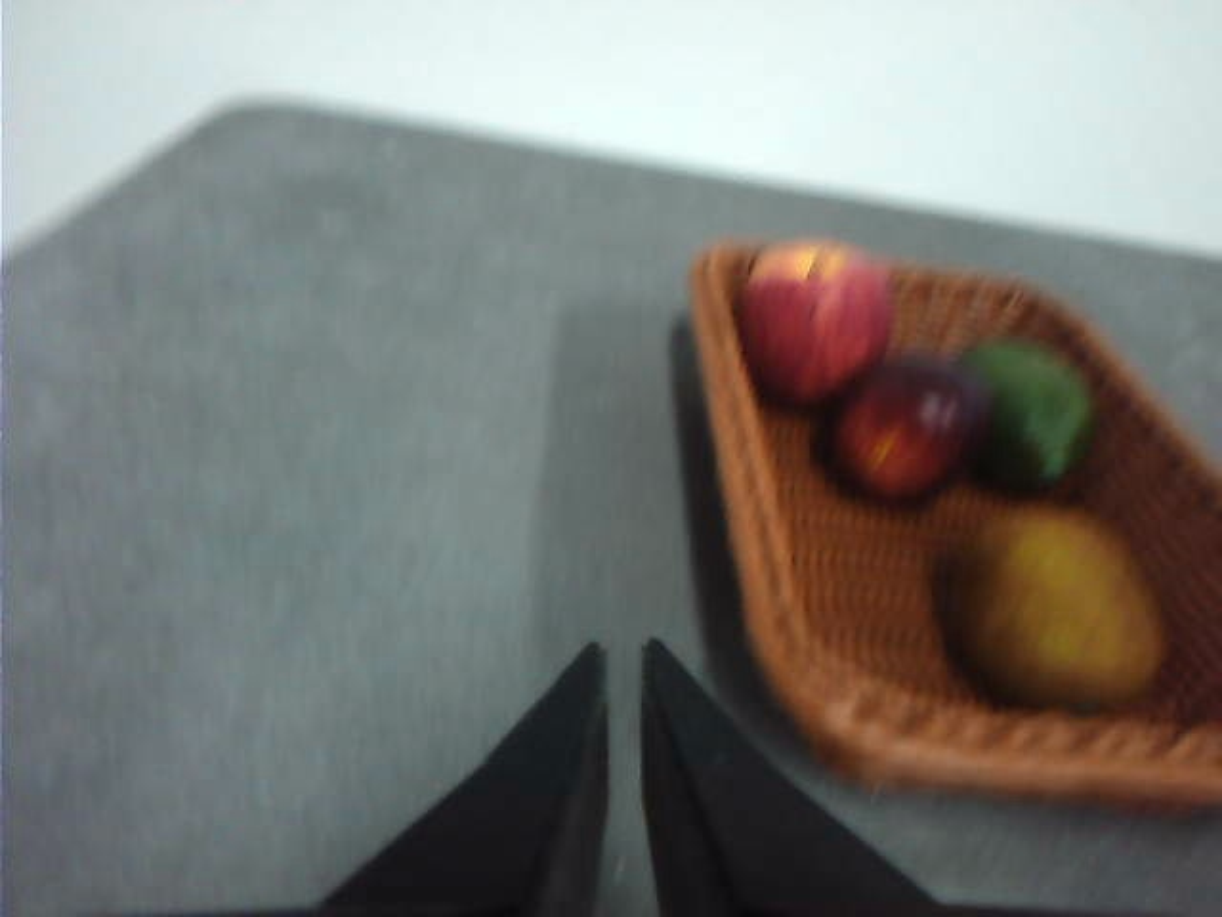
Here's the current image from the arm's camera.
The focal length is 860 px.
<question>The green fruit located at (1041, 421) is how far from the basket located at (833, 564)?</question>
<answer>4.3 inches</answer>
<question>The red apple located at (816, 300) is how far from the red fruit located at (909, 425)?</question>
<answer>2.8 inches</answer>
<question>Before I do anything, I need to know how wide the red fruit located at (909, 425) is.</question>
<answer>2.3 inches</answer>
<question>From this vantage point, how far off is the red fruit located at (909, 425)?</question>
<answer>12.9 inches</answer>
